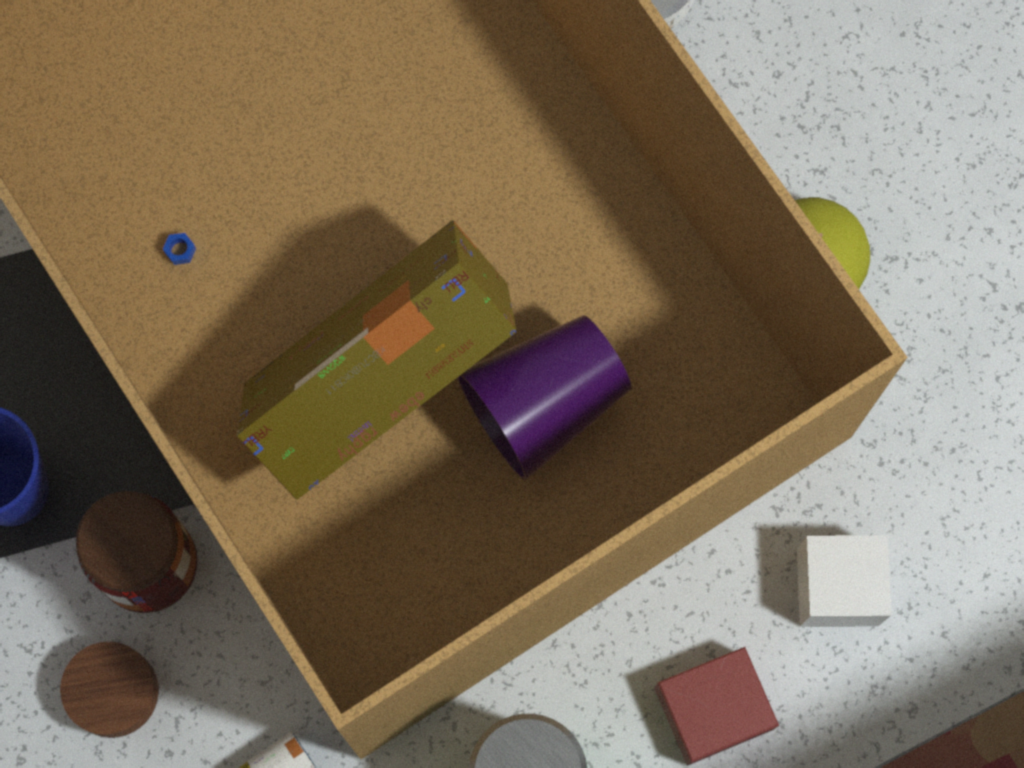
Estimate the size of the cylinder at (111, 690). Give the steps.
Actual size: about 6.5 cm
Edge pixels: (66, 668), (153, 711)
Size in the image = sqrt((153 - 66)^2 + (711 - 668)^2) = 97 px
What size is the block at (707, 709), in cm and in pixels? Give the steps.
Actual size: about 6.6 cm
Edge pixels: (670, 725), (762, 686)
Size in the image = sqrt((762 - 670)^2 + (725 - 686)^2) = 100 px
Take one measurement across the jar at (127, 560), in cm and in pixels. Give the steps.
Actual size: about 6.7 cm
Edge pixels: (99, 589), (174, 514)
Size in the image = sqrt((174 - 99)^2 + (589 - 514)^2) = 106 px
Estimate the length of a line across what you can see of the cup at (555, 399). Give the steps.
Actual size: about 7.2 cm
Edge pixels: (518, 344), (578, 434)
Size in the image = sqrt((578 - 518)^2 + (434 - 344)^2) = 108 px
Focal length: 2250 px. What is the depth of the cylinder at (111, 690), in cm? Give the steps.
Distance = focal length * actual size / size in the image = 2250 * 6.5 / 97 = 150.8 cm
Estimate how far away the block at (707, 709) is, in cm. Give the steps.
Distance = focal length * actual size / size in the image = 2250 * 6.6 / 100 = 148.5 cm
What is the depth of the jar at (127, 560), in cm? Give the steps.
Distance = focal length * actual size / size in the image = 2250 * 6.7 / 106 = 142.2 cm
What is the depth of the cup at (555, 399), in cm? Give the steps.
Distance = focal length * actual size / size in the image = 2250 * 7.2 / 108 = 150.0 cm
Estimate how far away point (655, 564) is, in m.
1.514
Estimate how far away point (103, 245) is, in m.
1.574
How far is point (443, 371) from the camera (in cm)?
142.9
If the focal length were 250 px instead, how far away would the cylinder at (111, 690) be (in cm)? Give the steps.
Distance = focal length * actual size / size in the image = 250 * 6.5 / 97 = 16.8 cm
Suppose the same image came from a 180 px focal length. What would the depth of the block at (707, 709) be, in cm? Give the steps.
Distance = focal length * actual size / size in the image = 180 * 6.6 / 100 = 11.9 cm
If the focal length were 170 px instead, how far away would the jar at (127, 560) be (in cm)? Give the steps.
Distance = focal length * actual size / size in the image = 170 * 6.7 / 106 = 10.7 cm
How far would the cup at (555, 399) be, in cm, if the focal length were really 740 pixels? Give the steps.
Distance = focal length * actual size / size in the image = 740 * 7.2 / 108 = 49.3 cm
